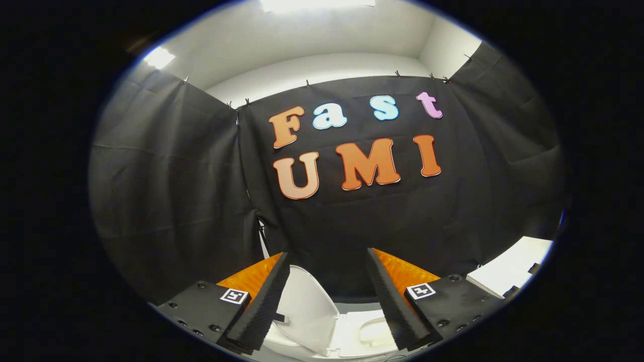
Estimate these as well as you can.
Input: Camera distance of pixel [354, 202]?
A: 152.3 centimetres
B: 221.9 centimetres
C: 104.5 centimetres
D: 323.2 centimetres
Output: C: 104.5 centimetres
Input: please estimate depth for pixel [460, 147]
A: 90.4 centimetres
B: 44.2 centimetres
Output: A: 90.4 centimetres
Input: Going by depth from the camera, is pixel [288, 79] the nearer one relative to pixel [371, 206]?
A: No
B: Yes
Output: A: No
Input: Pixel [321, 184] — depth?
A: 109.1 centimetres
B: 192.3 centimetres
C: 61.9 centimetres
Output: A: 109.1 centimetres
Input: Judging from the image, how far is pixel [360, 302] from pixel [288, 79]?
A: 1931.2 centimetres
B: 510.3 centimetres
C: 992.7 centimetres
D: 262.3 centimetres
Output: D: 262.3 centimetres
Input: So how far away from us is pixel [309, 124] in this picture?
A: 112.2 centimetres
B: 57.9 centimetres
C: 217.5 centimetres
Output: A: 112.2 centimetres
